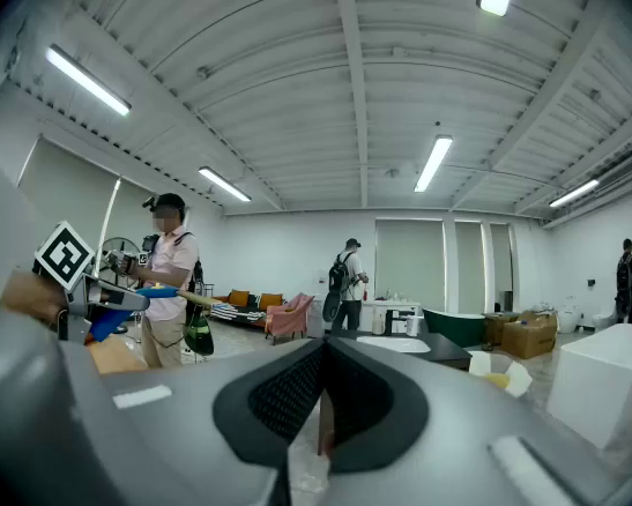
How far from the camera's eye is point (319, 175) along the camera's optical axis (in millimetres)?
2754

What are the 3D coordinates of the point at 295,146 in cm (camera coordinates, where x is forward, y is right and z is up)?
(210.0, -28.7, 141.4)

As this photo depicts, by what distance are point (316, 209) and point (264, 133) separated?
2.031 meters

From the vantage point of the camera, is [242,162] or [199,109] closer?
[199,109]

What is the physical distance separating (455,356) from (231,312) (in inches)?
139.80

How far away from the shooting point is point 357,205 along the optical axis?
11.392 feet

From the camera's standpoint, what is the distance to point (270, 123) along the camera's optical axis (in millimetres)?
1716

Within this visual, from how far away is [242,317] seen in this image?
3.128 m

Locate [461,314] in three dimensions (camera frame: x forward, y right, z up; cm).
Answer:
(252.0, 266.9, -115.3)

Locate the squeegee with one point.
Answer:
[123, 302]

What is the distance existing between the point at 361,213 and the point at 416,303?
2128mm

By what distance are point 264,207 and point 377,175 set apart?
2663 millimetres

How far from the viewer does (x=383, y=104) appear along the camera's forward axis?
4.410 ft

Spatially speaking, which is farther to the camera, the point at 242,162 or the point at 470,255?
the point at 470,255

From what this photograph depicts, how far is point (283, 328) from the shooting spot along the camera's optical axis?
97.03 inches

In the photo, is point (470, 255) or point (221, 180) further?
point (470, 255)

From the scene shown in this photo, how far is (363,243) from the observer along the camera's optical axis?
3510 millimetres

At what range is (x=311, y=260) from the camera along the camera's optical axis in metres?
3.703
